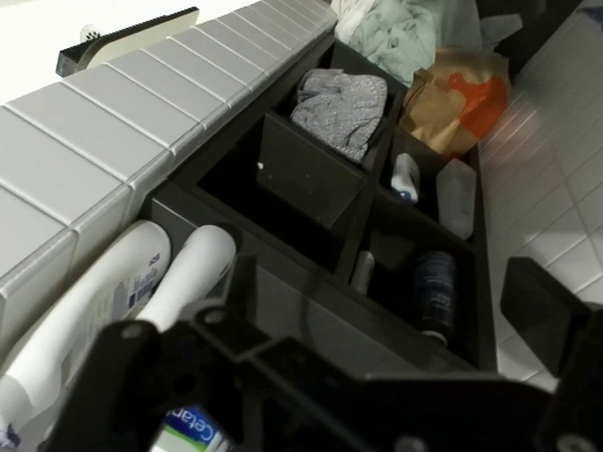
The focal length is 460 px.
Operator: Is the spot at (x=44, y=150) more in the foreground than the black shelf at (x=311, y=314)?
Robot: Yep.
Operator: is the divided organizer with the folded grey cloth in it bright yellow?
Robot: No, it's black.
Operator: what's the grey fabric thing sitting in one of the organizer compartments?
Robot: A folded grey cloth.
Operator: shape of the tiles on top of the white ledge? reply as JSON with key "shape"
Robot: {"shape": "rectangular"}
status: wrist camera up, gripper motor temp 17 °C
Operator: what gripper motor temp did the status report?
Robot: The gripper motor temp was reported as 17 °C.
